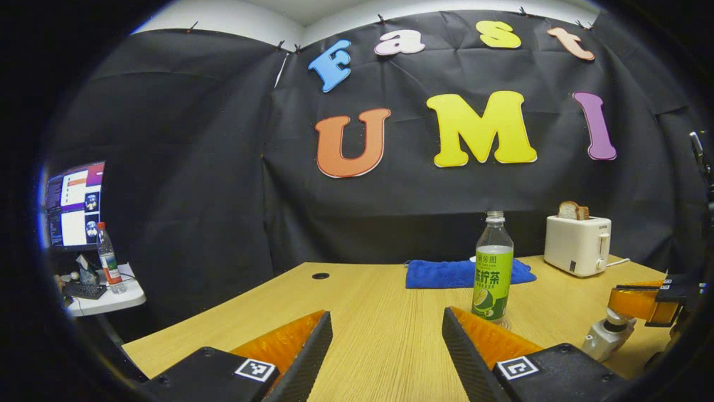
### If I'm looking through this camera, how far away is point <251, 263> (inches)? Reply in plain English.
Point <251, 263> sits 30 in from the camera.

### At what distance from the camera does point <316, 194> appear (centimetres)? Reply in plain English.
Point <316, 194> lies at roughly 81 cm from the camera.

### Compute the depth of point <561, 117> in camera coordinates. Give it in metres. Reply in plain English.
The z-distance from the camera to point <561, 117> is 0.49 m.

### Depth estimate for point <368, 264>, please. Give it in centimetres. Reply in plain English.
Point <368, 264> is at a depth of 71 cm.

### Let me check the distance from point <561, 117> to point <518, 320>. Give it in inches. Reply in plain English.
The distance of point <561, 117> from point <518, 320> is about 30 in.

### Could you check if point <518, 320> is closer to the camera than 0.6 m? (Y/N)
Y

